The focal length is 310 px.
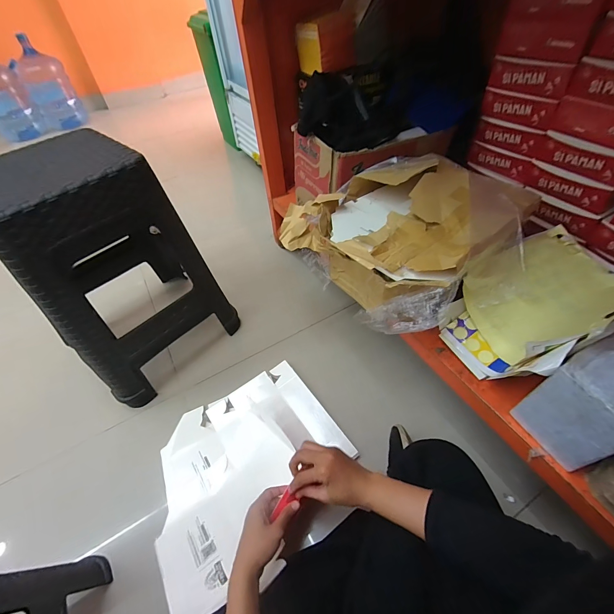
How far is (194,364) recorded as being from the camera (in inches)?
34.27

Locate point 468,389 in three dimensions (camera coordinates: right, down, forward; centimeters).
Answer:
(29.1, 14.8, 56.2)

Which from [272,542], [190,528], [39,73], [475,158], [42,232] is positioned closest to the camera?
[272,542]

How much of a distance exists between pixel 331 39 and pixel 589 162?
0.622 metres

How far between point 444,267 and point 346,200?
1.014 feet

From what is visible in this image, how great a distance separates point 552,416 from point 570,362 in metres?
0.089

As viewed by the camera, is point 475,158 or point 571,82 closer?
point 571,82

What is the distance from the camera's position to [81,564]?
542mm

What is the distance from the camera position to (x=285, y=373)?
0.795 meters

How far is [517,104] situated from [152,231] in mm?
835

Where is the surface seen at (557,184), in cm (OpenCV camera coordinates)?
(55.5, -27.1, 69.1)

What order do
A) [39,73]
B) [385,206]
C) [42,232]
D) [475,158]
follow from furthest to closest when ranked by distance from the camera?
1. [39,73]
2. [475,158]
3. [385,206]
4. [42,232]

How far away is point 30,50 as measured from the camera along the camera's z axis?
6.066 ft

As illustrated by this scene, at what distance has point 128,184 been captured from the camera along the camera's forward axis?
0.556 metres

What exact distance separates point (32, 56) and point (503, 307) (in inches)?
109.64

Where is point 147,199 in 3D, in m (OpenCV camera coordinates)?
(-0.305, -0.204, 0.597)

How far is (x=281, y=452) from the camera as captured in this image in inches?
25.16

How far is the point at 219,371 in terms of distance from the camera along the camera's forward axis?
2.889 feet

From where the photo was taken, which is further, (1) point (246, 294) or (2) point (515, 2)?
(1) point (246, 294)

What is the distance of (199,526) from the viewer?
0.571 m

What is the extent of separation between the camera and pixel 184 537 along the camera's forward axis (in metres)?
0.558

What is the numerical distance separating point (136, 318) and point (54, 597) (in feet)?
2.188
